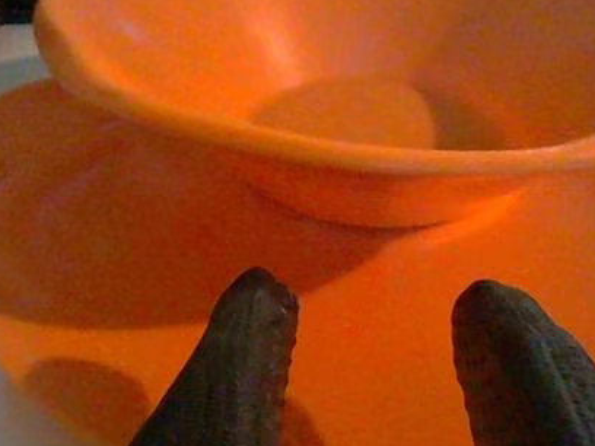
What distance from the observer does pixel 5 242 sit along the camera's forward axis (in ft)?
0.50

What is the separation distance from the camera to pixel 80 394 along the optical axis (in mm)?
121

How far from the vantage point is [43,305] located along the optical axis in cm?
13.9

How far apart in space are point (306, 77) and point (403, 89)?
0.118 ft

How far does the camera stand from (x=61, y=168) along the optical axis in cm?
17.9

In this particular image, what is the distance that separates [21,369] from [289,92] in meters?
0.13

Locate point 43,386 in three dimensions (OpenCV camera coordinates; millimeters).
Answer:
(-53, 34, 122)

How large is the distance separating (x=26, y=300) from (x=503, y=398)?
0.11m

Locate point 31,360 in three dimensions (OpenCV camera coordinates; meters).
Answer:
(-0.057, 0.030, 0.127)

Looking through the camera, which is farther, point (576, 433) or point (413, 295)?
point (413, 295)

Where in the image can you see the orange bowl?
[406,50]

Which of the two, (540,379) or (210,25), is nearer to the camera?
(540,379)

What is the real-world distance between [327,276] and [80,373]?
6.5cm

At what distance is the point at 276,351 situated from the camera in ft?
0.26

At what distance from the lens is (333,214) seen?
0.540 feet

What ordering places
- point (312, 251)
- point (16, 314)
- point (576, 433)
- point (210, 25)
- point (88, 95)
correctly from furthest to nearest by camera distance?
point (210, 25), point (312, 251), point (16, 314), point (88, 95), point (576, 433)

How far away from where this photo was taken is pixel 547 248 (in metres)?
0.17

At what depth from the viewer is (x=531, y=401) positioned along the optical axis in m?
0.07
